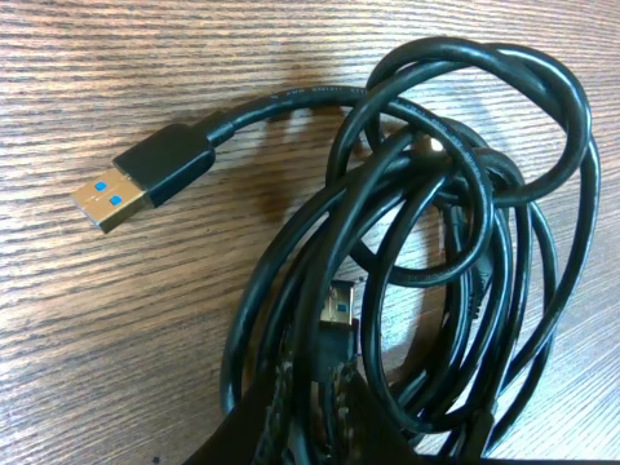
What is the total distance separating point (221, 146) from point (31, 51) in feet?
0.15

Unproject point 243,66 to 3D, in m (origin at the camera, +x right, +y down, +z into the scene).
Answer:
(-0.018, -0.045, 0.115)

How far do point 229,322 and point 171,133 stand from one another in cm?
5.6

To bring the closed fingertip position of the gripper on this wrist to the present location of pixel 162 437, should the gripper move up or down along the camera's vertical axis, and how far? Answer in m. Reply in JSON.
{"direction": "down", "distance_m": 0.024}

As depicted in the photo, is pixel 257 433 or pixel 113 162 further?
pixel 113 162

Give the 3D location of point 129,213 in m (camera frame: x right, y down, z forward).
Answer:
(-0.041, -0.004, 0.095)

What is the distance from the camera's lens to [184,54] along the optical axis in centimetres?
10.6

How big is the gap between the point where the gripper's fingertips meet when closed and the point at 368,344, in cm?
2.6

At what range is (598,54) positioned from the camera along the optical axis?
0.683 ft

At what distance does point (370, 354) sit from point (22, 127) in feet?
0.33

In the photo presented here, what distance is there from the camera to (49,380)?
0.10 meters

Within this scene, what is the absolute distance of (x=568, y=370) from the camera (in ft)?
0.80

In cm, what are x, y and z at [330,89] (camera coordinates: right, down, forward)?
(0.6, -4.1, 12.1)

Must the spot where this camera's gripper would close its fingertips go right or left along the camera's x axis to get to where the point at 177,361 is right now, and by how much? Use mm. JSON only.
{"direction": "left", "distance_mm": 38}

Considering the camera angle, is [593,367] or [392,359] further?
[593,367]

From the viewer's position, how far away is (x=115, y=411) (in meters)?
0.11

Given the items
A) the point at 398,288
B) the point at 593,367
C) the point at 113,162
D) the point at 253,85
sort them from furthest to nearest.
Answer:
the point at 593,367, the point at 398,288, the point at 253,85, the point at 113,162

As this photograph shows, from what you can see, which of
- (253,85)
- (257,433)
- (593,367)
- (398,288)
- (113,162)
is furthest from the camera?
(593,367)

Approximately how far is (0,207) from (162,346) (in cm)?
5.1

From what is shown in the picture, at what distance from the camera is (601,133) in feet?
0.73

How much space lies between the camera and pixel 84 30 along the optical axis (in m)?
0.09

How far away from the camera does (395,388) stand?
6.34 inches

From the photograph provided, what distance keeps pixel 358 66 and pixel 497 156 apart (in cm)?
5.3

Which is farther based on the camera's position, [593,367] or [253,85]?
[593,367]

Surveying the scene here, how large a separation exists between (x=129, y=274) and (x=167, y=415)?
4.3 cm

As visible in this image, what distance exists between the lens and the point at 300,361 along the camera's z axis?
0.10 metres

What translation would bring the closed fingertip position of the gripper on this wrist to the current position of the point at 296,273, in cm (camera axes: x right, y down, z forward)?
(-0.4, -2.4, 1.2)
